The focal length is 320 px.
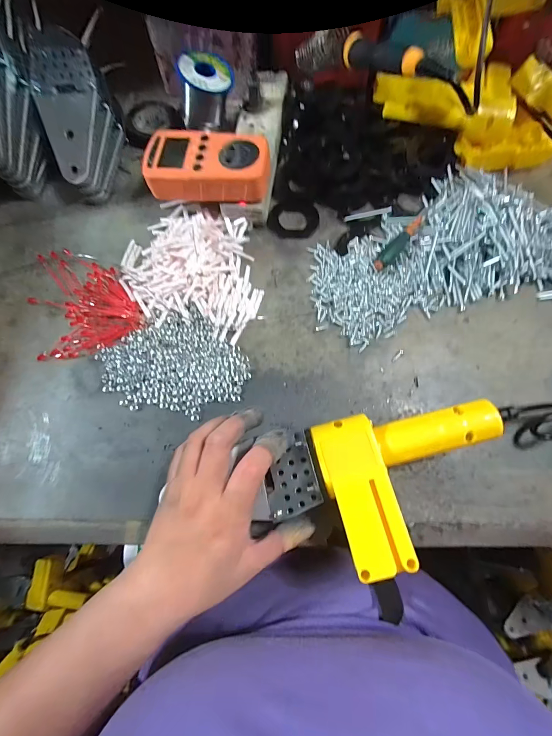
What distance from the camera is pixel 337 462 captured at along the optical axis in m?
0.249

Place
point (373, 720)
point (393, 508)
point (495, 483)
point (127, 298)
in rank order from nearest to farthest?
point (373, 720)
point (393, 508)
point (495, 483)
point (127, 298)

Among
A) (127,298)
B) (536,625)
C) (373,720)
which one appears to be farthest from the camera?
(536,625)

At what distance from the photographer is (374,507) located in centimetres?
23.6

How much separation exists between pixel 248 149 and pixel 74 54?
0.212m

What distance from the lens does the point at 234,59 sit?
40.4cm

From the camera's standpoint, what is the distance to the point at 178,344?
0.329m

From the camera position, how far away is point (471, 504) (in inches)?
11.12

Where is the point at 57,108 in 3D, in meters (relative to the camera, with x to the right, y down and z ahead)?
(-0.233, -0.278, 0.345)

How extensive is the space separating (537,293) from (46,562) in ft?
3.657

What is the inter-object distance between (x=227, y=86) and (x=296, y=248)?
202 millimetres

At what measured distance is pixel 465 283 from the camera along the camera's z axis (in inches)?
13.68

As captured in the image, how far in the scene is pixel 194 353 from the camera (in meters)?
0.326

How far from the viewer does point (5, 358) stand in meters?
0.332

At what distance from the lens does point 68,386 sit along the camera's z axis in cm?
32.2

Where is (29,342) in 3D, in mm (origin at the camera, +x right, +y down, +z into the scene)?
(-255, -27, 333)

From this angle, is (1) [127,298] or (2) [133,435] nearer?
(2) [133,435]

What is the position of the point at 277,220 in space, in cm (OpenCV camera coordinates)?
(0.2, -17.5, 38.1)

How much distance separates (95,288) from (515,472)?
1.490 ft

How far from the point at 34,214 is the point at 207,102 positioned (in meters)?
0.251

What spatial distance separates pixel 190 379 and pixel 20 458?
0.562 feet

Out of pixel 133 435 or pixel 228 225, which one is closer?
pixel 133 435

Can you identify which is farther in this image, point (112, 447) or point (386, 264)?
point (386, 264)
